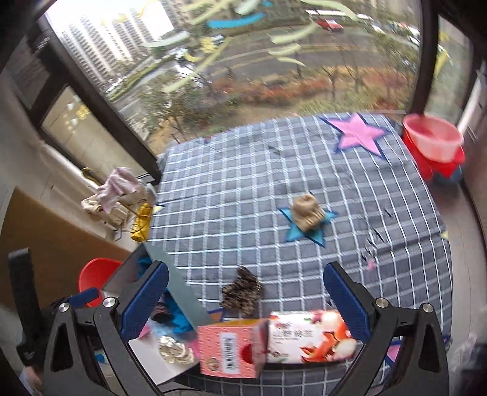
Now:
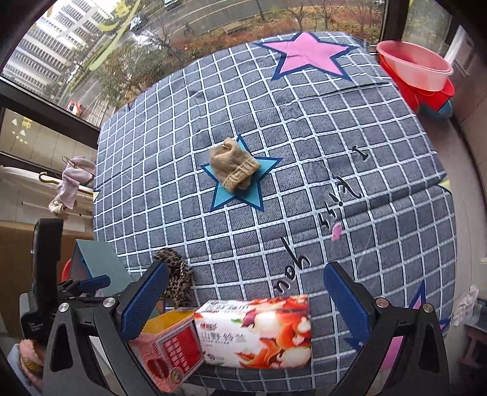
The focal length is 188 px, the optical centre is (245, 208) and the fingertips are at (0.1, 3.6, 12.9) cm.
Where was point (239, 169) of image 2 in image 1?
[315, 216]
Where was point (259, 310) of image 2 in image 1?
[323, 312]
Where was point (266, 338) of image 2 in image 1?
[328, 332]
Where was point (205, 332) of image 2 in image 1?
[278, 330]
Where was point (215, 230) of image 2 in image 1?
[287, 257]
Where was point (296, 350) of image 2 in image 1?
[347, 342]
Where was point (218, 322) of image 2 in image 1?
[291, 321]
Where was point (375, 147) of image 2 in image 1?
[398, 210]
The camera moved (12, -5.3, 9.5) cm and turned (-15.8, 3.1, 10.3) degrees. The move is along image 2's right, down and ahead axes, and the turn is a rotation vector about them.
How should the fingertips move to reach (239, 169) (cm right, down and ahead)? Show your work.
Same point in image 1: (315, 216)
Lens distortion: too large to triangulate
Estimated depth ~ 25.7 cm
Right of the camera = (x - centre x) * depth / focal length = (239 - 245) * 25.7 / 188 = -0.8 cm
Down from the camera = (y - centre y) * depth / focal length = (169 - 208) * 25.7 / 188 = -5.3 cm
Offset = (right, down, depth) - fingertips = (-0.8, -5.3, 25.7) - (0.1, 3.6, 12.9) = (-0.9, -8.9, 12.8) cm
Between the fingers? no
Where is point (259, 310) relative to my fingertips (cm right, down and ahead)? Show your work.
Same point in image 1: (323, 312)
Lens distortion: too large to triangulate
Estimated depth ~ 20.8 cm
Right of the camera ~ 1.8 cm
Down from the camera ~ 12.6 cm
Offset = (right, down, depth) - fingertips = (1.8, 12.6, 20.8) - (0.1, 3.6, 12.9) = (1.7, 9.0, 7.9) cm
Between the fingers? no
